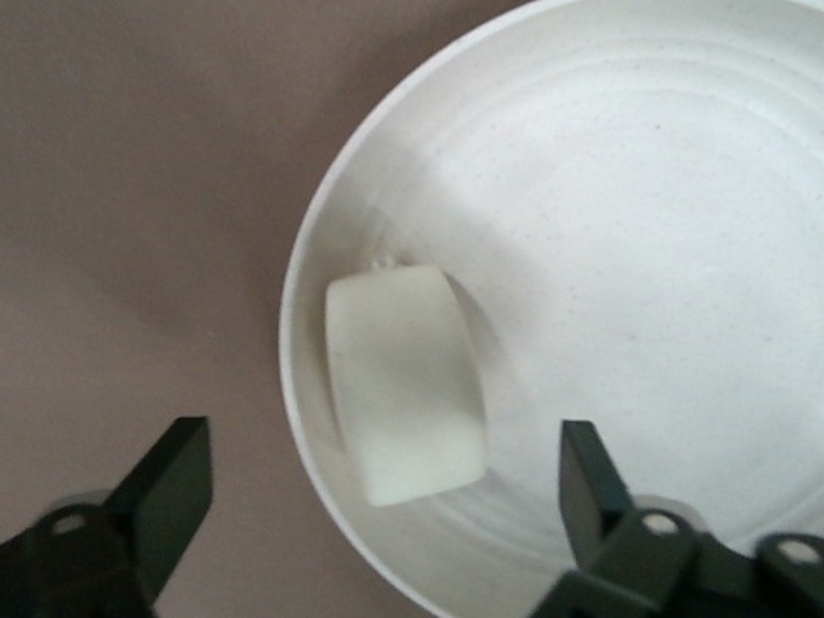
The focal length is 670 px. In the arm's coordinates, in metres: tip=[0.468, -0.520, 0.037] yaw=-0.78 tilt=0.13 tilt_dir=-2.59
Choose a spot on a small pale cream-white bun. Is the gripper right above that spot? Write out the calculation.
Small pale cream-white bun: at (404, 370)
Going straight down, the gripper lands at: (384, 465)
Gap right in the picture ~ 0.006 m
Gap up in the picture ~ 0.024 m
Picture right, in the arm's axes = (cos(yaw), sin(yaw)) = (cos(-0.78), sin(-0.78)) = (0.711, -0.703)
Picture up, in the arm's axes = (-sin(yaw), cos(yaw)) = (0.703, 0.711)
Move = gap right * picture right + gap up * picture up = 0.006 * (0.711, -0.703) + 0.024 * (0.703, 0.711) = (0.021, 0.013) m
Goal = tip + move = (0.468, -0.520) + (0.021, 0.013) = (0.489, -0.507) m
Distance to move = sqrt(0.021**2 + 0.013**2) = 0.025 m
Lined up (within 0.02 m)? 0.025 >= 0.02, so no
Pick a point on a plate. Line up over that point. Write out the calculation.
Plate: at (684, 189)
Going straight down, the gripper lands at: (384, 465)
Gap right in the picture ~ 0.082 m
Gap up in the picture ~ 0.062 m
Picture right, in the arm's axes = (cos(yaw), sin(yaw)) = (cos(-0.78), sin(-0.78)) = (0.711, -0.703)
Picture up, in the arm's axes = (-sin(yaw), cos(yaw)) = (0.703, 0.711)
Move = gap right * picture right + gap up * picture up = 0.082 * (0.711, -0.703) + 0.062 * (0.703, 0.711) = (0.102, -0.014) m
Goal = tip + move = (0.468, -0.520) + (0.102, -0.014) = (0.570, -0.534) m
Distance to move = sqrt(0.102**2 + (-0.014)**2) = 0.103 m
Already lined up (within 0.02 m)? 0.103 >= 0.02, so no
